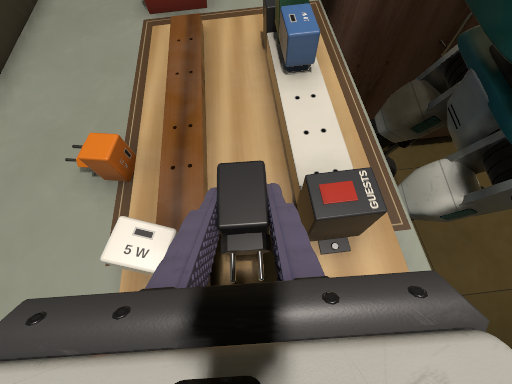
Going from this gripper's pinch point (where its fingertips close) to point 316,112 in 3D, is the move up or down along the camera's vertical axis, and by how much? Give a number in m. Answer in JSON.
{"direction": "up", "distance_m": 0.096}

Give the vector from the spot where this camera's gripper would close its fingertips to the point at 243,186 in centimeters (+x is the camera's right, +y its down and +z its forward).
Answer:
(0.1, -1.0, -3.4)

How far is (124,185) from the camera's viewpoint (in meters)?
0.306

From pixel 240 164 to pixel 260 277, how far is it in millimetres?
80

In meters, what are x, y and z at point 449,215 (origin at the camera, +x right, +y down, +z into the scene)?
(0.437, 0.053, 0.559)

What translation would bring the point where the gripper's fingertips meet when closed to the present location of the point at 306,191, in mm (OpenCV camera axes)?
(53, -6, 4)

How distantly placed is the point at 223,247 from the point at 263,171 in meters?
0.061

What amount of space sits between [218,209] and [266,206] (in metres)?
0.032

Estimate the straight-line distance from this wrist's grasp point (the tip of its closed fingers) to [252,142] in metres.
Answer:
0.124

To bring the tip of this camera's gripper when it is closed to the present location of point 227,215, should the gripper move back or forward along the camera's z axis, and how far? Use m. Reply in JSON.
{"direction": "back", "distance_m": 0.044}

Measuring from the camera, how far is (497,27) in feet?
1.078

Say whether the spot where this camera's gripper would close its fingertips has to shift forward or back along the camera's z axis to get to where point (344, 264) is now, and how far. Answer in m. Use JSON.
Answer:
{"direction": "forward", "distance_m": 0.034}

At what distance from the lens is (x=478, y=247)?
107.6 centimetres

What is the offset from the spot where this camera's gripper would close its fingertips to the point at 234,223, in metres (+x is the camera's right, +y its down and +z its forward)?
(-0.005, 0.015, -0.046)

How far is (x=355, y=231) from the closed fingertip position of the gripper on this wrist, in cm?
11.2

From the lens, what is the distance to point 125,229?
7.36 inches

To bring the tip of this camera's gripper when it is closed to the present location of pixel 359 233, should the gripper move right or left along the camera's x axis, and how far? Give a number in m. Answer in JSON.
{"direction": "right", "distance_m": 0.111}

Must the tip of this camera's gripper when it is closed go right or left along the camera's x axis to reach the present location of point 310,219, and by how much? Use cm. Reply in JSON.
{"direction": "right", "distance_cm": 5.5}

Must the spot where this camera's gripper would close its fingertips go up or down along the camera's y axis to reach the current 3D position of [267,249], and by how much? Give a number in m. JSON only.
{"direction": "down", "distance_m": 0.034}

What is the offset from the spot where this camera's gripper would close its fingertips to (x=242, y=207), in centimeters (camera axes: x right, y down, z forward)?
(0.0, 0.5, -4.1)
